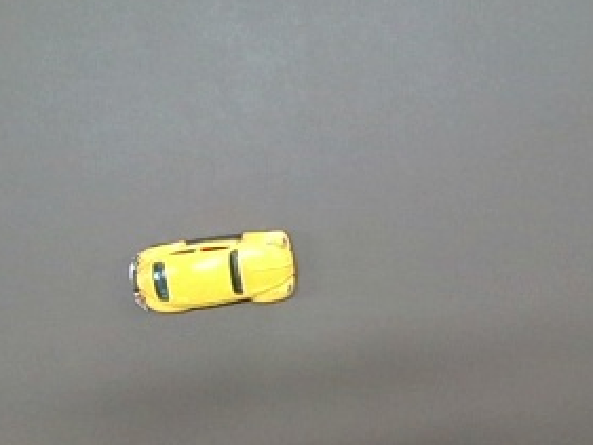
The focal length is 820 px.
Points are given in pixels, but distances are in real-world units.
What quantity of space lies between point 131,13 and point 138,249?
153mm

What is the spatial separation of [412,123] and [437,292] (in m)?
0.115

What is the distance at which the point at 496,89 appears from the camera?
1.815ft

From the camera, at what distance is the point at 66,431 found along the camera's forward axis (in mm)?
569

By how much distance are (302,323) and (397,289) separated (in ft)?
0.228

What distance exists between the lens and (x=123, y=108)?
0.555 m

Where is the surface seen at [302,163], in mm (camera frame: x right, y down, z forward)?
(4, -38, 557)

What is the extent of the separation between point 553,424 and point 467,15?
11.27 inches

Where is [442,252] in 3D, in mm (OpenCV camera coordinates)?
(99, 21, 560)

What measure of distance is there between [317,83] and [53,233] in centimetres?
20.4

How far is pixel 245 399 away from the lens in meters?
0.567

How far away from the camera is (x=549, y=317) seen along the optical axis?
0.563m

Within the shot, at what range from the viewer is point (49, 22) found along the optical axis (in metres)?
0.552

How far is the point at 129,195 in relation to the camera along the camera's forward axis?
1.834ft

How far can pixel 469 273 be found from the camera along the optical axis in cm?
56.1

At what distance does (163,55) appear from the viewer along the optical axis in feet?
1.814

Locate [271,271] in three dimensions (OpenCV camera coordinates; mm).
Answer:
(-16, 33, 541)

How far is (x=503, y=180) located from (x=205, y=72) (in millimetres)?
210
